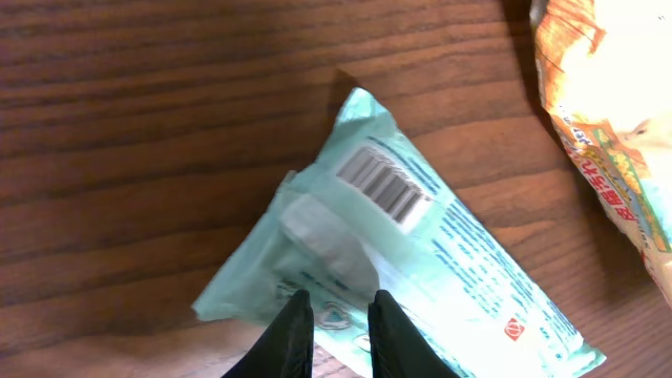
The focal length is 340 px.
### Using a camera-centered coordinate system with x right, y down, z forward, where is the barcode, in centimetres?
(0.9, -0.5, 10.1)

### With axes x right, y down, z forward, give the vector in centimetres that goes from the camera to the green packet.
(0.8, 1.1, 9.6)

